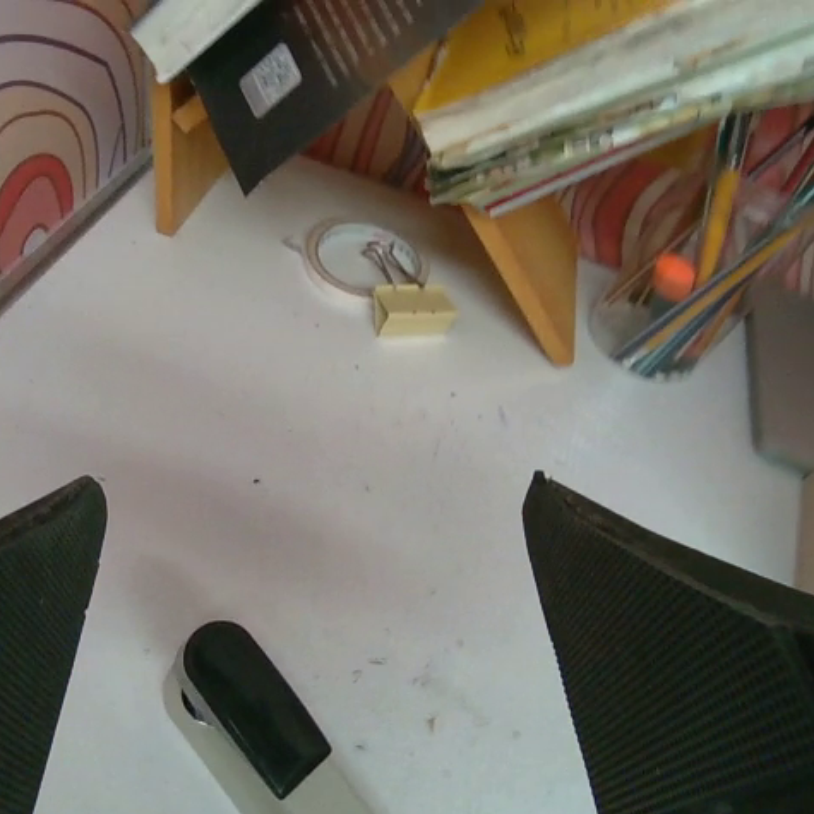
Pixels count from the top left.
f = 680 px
To bring the tool in line with the grey stapler, nudge it left.
